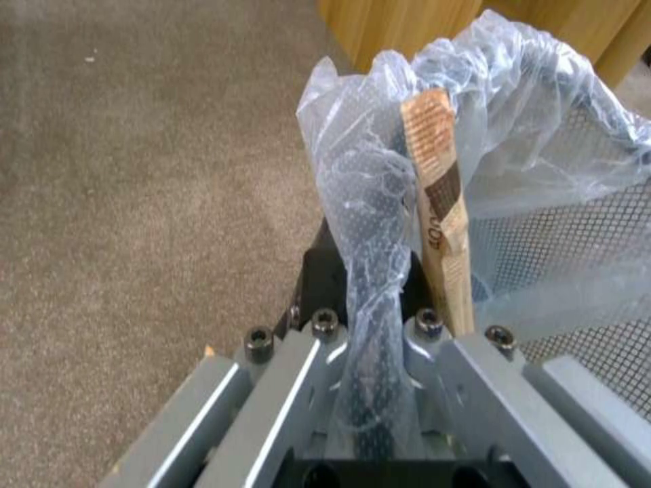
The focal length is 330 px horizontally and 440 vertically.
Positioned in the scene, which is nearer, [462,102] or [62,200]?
[462,102]

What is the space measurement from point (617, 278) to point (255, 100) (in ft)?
1.719

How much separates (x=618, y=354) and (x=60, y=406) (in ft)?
1.408

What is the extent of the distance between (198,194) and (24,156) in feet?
0.678

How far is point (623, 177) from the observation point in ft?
0.559

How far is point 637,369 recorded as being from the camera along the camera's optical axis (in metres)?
0.192

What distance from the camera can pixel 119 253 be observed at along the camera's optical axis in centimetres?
37.7

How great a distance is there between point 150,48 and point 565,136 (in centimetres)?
62.2

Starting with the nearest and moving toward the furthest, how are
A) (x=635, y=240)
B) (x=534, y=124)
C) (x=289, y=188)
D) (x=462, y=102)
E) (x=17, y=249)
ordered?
(x=462, y=102), (x=534, y=124), (x=635, y=240), (x=17, y=249), (x=289, y=188)

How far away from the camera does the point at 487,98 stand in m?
0.130

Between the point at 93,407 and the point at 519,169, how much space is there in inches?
14.46

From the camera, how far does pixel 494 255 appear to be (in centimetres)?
20.4

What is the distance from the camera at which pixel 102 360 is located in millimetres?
320

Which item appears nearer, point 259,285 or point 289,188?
point 259,285

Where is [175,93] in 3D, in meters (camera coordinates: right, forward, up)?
(-0.241, 0.527, 0.186)

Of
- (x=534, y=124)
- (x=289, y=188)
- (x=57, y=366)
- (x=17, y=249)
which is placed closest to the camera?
(x=534, y=124)

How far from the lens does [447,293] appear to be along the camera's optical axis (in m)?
0.106

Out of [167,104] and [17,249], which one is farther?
[167,104]

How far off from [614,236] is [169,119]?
20.75 inches

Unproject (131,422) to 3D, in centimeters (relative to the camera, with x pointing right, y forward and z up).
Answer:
(-17.9, 30.2, -12.1)

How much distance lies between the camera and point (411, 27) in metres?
0.575

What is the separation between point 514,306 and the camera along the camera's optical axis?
8.36 inches

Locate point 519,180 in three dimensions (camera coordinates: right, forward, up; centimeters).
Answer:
(10.4, 17.5, 2.7)
